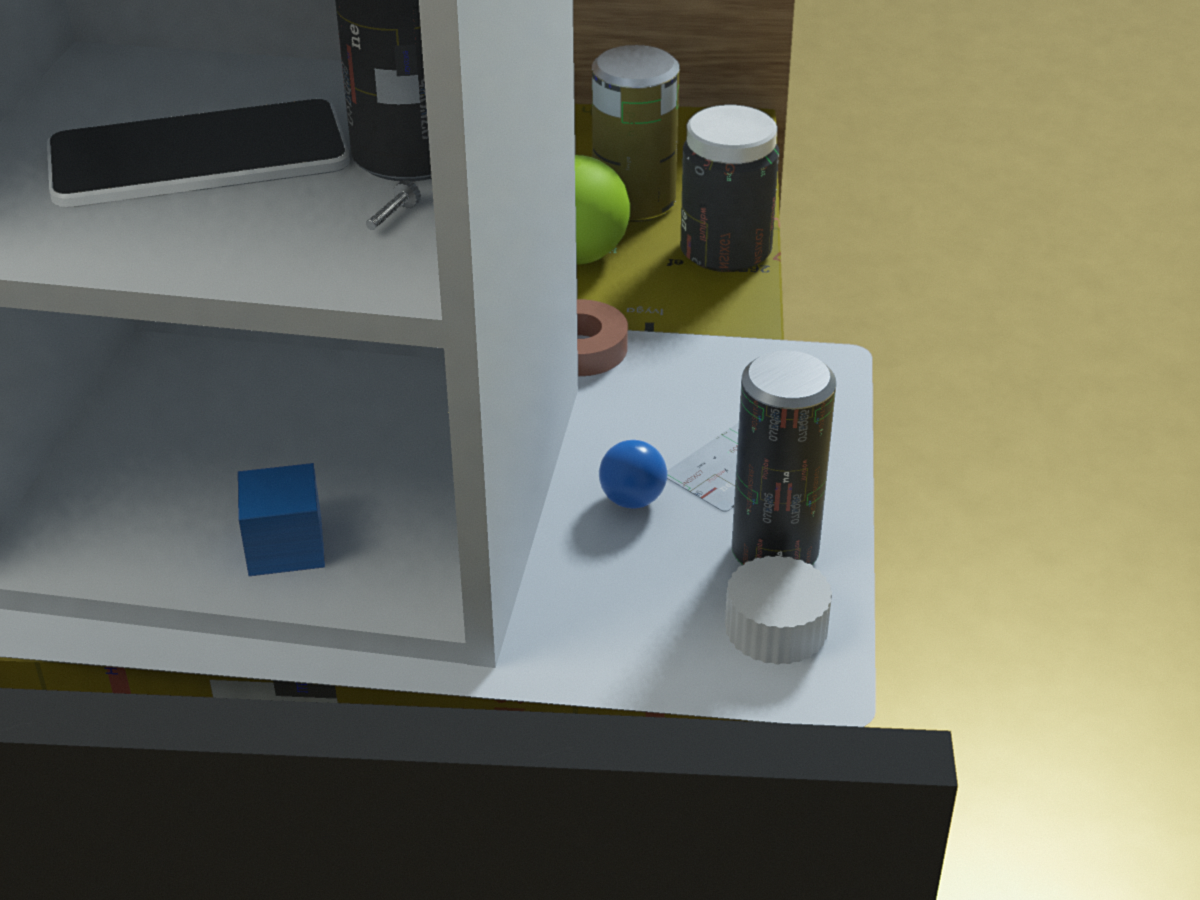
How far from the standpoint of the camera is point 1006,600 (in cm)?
227.7

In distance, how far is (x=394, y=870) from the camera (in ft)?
1.63

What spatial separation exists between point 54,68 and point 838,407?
544 mm

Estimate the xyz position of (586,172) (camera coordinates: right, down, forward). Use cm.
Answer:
(-1.0, -20.3, 125.6)

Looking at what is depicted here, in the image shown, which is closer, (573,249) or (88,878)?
(88,878)

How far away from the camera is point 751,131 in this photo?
1238 millimetres

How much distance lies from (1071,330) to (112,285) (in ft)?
7.13

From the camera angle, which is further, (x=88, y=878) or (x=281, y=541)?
(x=281, y=541)

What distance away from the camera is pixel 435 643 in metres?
0.96

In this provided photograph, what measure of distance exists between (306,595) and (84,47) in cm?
37.2

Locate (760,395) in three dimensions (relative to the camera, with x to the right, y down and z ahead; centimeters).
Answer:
(8.8, -3.0, 94.6)

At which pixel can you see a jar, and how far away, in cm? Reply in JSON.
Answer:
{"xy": [729, 188], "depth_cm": 123.9}

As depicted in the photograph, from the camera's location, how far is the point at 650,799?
47.0cm

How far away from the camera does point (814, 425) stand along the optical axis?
95.2cm

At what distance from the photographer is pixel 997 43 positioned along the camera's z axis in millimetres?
3611

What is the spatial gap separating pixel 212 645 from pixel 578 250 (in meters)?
0.43

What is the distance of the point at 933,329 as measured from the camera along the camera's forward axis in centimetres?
277.7

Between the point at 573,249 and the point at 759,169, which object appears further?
the point at 759,169

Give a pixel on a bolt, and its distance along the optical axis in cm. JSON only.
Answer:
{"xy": [402, 198], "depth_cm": 89.7}
